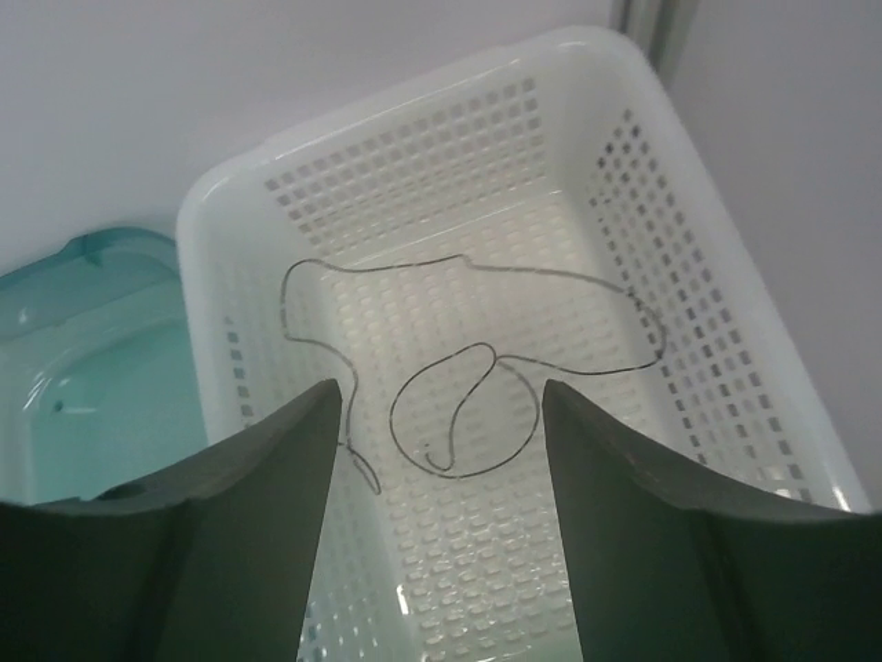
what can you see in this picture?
there's a white plastic basket with holes, a thin dark cord or wire inside it, a teal see-through container on the left and two dark gripper fingers.

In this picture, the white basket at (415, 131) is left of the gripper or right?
left

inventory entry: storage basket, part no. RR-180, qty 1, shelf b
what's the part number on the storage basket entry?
the part number is RR-180.

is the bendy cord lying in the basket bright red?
no, the cord is dark grey or blackish, not bright red.

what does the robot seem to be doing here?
it looks like the gripper is reaching in to pick up the thin cord, or has just put it down.

